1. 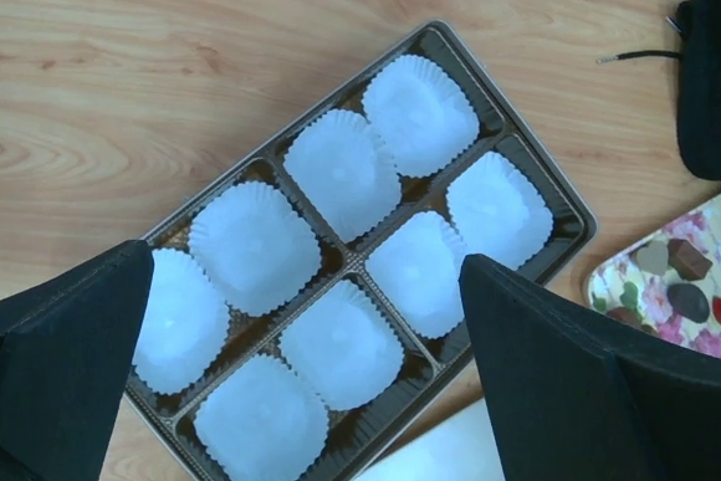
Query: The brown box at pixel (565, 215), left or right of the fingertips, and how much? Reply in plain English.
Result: The lateral offset of the brown box at pixel (565, 215) from the gripper fingertips is 7.6 inches right.
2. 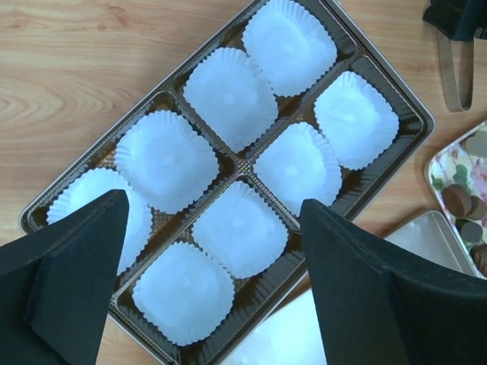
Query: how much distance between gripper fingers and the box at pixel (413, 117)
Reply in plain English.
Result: The gap between the jaw tips and the box at pixel (413, 117) is about 11.3 inches.
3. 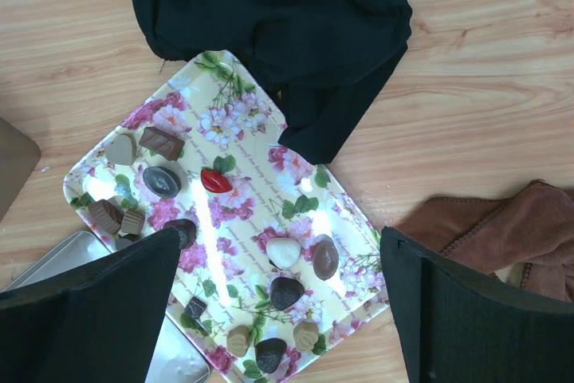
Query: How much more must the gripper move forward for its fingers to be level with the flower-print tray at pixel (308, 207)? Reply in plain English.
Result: The approach depth from the fingertips to the flower-print tray at pixel (308, 207) is about 4.8 inches.
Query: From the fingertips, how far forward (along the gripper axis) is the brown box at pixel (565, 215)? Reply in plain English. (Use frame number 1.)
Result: The remaining forward travel before the fingers are even with the brown box at pixel (565, 215) is 6.6 inches.
